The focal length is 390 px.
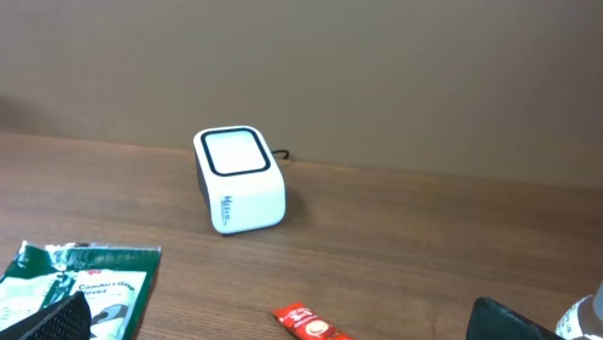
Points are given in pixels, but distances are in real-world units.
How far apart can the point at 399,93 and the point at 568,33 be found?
0.22 metres

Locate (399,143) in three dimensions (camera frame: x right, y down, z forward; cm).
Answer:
(15.0, -4.1, 61.4)

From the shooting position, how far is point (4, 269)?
370 mm

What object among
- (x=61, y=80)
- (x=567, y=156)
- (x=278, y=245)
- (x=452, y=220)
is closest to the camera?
(x=278, y=245)

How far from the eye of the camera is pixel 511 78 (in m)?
0.55

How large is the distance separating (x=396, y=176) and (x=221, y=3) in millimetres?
365

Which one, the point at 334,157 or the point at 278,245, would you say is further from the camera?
the point at 334,157

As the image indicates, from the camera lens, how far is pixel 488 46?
0.54 meters

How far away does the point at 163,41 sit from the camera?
59.2 centimetres

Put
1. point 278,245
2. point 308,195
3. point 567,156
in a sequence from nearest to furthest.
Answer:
1. point 278,245
2. point 308,195
3. point 567,156

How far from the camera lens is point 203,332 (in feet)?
1.05

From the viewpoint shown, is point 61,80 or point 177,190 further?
point 61,80

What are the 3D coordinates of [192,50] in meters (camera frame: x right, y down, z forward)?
(-0.167, -0.184, 0.593)

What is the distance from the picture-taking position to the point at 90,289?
337 mm

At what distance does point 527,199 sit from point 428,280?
264 millimetres

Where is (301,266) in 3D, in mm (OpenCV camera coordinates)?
(-1, 99, 403)

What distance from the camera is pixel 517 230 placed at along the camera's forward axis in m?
0.49

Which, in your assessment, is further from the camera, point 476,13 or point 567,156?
point 567,156

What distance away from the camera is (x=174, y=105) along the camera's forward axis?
0.64 metres

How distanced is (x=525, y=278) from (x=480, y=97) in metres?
0.27

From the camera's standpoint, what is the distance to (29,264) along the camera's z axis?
365 millimetres

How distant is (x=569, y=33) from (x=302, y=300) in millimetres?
479

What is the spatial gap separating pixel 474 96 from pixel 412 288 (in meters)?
0.32
